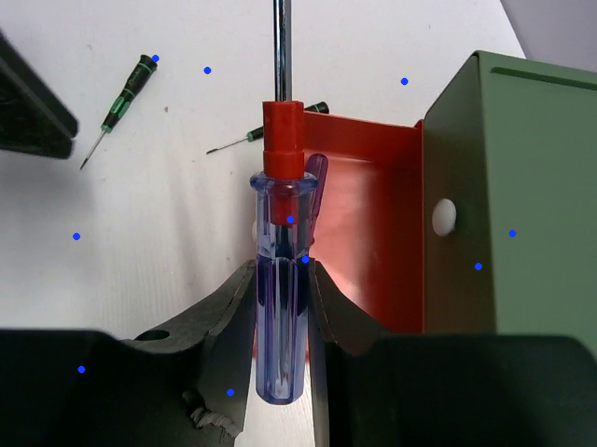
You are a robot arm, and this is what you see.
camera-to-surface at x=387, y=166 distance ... 34 centimeters.
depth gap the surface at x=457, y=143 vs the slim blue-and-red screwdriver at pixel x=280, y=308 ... 8 centimeters.
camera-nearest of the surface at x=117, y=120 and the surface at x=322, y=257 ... The surface at x=322, y=257.
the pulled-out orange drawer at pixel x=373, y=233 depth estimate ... 32 centimeters.
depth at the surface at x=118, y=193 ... 38 centimeters.
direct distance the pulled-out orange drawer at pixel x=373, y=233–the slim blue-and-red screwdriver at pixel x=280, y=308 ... 20 centimeters.
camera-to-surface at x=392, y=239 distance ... 32 centimeters.
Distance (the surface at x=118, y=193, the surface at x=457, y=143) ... 32 centimeters.
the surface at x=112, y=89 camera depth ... 41 centimeters.
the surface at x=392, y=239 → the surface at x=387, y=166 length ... 7 centimeters.
